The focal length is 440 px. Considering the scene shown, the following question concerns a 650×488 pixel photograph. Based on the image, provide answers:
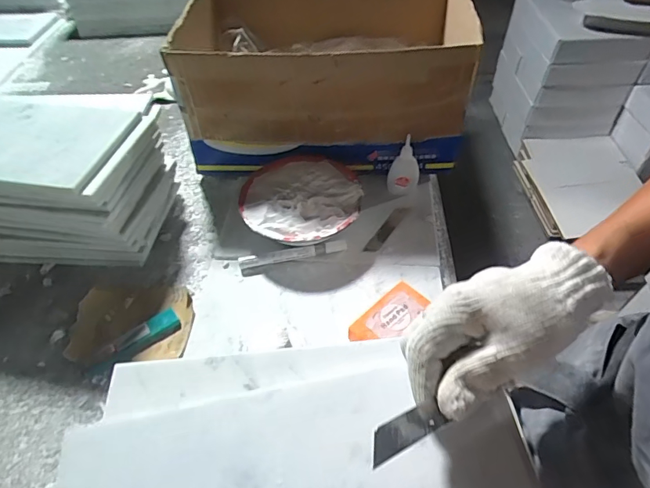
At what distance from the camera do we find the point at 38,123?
1.820ft

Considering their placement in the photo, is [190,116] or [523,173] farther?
[523,173]

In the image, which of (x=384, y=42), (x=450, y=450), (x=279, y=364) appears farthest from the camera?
(x=384, y=42)

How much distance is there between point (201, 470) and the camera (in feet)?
0.960

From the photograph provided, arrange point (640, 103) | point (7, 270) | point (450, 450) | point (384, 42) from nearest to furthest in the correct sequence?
1. point (450, 450)
2. point (7, 270)
3. point (384, 42)
4. point (640, 103)

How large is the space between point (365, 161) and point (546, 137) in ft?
4.095

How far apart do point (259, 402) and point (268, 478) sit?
0.170 feet

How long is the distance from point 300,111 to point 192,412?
1.361 ft

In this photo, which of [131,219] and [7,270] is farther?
[7,270]

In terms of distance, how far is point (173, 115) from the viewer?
86.8cm

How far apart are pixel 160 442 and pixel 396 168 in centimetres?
45.6

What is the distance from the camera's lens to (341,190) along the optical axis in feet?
1.969

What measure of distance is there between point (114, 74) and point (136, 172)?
623mm

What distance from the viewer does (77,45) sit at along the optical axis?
3.933 feet

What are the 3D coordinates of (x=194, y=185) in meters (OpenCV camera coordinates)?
(-0.215, -0.096, 0.716)

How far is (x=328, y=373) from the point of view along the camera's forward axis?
13.31 inches

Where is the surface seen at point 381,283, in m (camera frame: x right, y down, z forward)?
(0.072, 0.050, 0.556)

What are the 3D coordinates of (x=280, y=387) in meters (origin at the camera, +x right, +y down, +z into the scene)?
(-0.034, 0.108, 0.330)

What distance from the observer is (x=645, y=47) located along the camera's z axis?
143.5cm

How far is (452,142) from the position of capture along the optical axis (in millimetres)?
646

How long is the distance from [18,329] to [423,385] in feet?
1.750

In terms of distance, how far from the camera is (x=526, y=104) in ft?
5.743

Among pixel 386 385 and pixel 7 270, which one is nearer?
pixel 386 385
